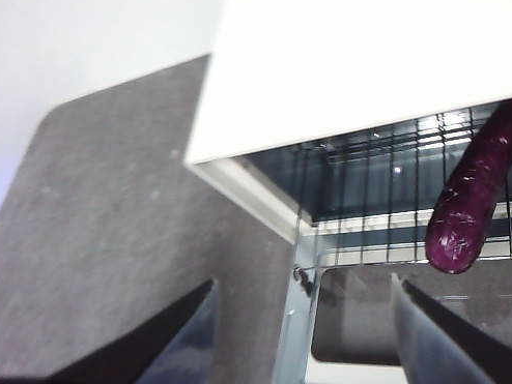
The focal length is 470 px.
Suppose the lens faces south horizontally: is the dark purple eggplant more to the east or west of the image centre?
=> west
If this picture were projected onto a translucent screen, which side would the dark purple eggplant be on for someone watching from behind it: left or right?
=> left
